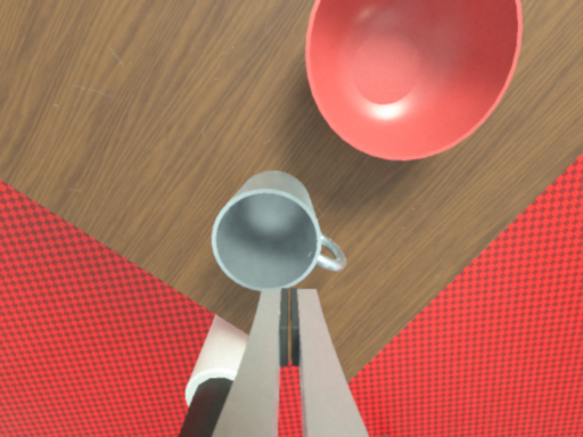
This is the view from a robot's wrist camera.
<question>Which is the more faraway one, the surface at <105, 227> or the bowl seen at <410, 69>? Return JSON.</question>
<answer>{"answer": "surface at <105, 227>"}</answer>
<question>Which is the more faraway one, the surface at <157, 67> or the surface at <111, 326>? Return JSON.</question>
<answer>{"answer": "surface at <111, 326>"}</answer>
<question>Which is the more faraway one, the mug seen at <271, 235> or the surface at <21, 311>? Return JSON.</question>
<answer>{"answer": "surface at <21, 311>"}</answer>
<question>distance from camera to the surface at <304, 230>? Give it in cm. Return JSON.</question>
<answer>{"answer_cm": 29.9}</answer>
<question>Compute the depth of the surface at <27, 142> in camera coordinates. Give it in cm. Return JSON.</question>
<answer>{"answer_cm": 29.4}</answer>
<question>the depth at the surface at <207, 85>? Give it in cm. Return JSON.</question>
<answer>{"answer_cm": 28.0}</answer>
